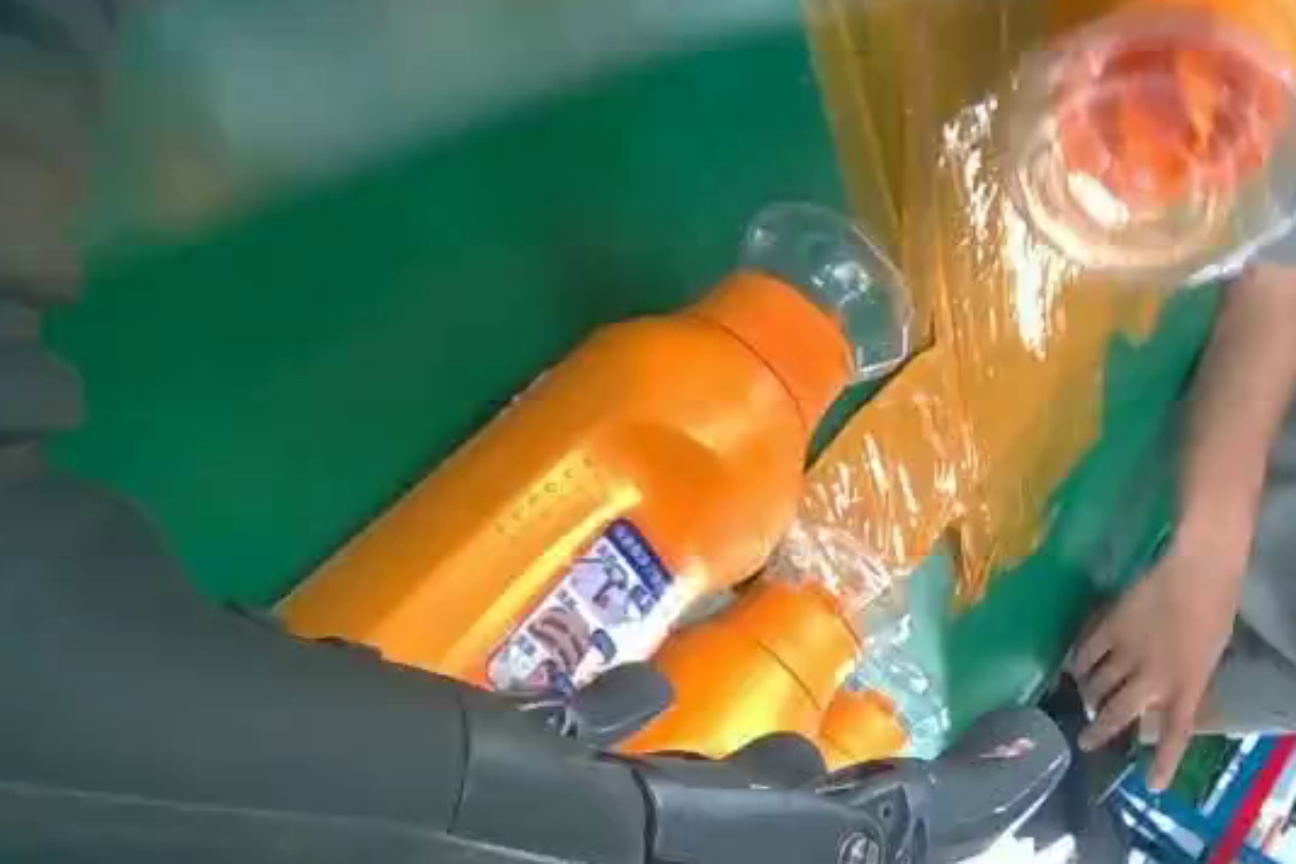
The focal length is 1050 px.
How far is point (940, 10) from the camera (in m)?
0.360
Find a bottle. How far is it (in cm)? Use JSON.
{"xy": [605, 508], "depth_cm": 24.2}
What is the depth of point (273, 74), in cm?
20.7
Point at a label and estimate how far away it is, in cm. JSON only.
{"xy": [600, 622], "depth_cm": 24.5}
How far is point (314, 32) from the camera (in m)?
0.210
